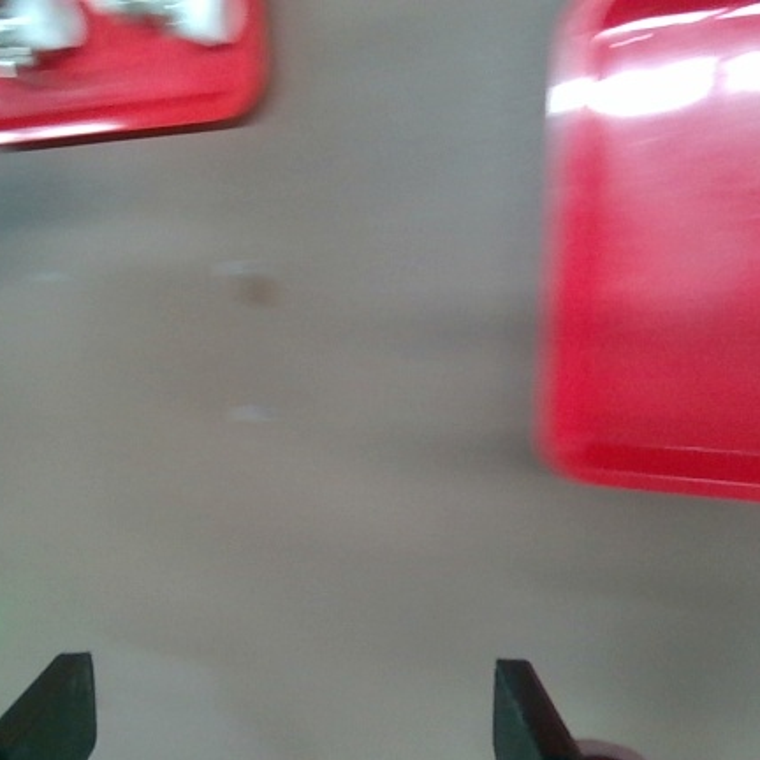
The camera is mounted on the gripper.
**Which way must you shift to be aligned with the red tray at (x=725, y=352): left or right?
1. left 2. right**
2.

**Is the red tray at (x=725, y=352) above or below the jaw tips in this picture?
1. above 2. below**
1.

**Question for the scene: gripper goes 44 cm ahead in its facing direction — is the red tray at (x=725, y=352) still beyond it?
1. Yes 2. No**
2.

